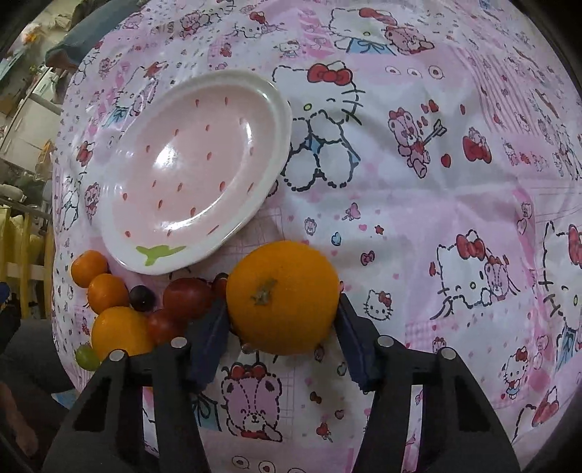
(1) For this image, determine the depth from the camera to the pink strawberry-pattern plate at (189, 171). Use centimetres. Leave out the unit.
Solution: 18.0
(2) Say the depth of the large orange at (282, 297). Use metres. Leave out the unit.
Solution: 0.096
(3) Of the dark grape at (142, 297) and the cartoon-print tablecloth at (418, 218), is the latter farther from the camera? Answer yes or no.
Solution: no
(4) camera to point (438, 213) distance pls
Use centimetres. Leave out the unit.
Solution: 12.4
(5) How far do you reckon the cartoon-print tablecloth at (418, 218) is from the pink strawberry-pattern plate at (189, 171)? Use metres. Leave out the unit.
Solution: 0.185
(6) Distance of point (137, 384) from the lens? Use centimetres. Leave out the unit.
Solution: 5.9
